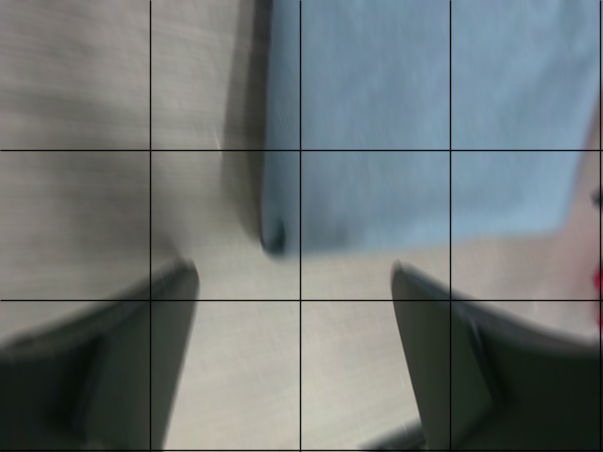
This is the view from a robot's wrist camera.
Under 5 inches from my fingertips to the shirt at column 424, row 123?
yes
